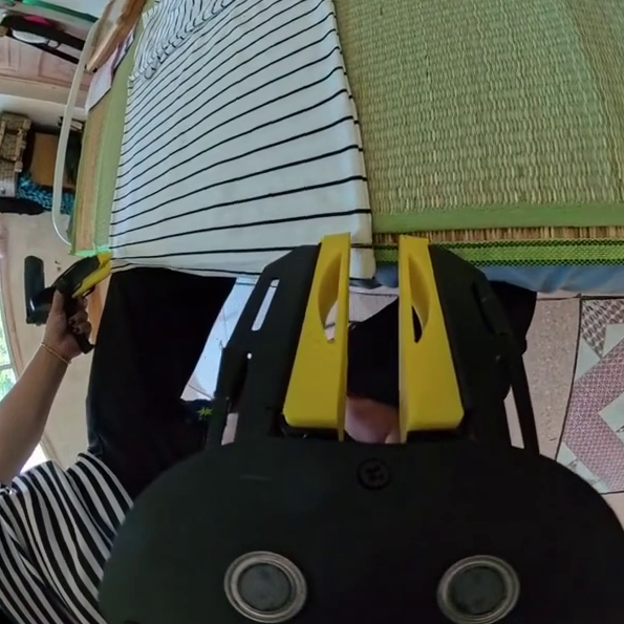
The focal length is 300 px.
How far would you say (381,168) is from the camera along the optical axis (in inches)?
7.16

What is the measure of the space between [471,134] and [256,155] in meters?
0.190

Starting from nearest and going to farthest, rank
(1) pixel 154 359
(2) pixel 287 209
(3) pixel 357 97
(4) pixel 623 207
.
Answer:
(4) pixel 623 207
(3) pixel 357 97
(2) pixel 287 209
(1) pixel 154 359

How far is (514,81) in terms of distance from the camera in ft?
0.369

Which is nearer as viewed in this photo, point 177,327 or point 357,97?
point 357,97

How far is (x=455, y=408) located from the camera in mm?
62

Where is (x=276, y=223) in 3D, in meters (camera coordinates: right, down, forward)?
(-0.031, -0.072, 0.240)

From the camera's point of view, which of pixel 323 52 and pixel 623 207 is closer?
pixel 623 207

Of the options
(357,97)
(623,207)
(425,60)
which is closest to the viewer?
(623,207)

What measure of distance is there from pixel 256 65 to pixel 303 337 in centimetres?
31.1

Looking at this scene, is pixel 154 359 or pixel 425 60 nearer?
pixel 425 60

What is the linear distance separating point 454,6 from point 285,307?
241 mm

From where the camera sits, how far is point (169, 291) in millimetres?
530

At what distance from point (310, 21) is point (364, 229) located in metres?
0.219

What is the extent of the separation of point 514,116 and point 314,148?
0.489 ft

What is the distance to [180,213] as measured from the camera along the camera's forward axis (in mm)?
343

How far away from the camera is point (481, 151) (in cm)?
13.7

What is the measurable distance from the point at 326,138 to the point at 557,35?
18.6 centimetres

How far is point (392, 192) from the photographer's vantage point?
0.591 ft

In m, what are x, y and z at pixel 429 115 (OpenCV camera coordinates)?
(0.073, -0.127, 0.153)

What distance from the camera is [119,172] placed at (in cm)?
52.4

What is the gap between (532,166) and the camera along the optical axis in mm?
120

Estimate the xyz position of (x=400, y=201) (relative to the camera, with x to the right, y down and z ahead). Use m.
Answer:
(0.057, -0.072, 0.178)
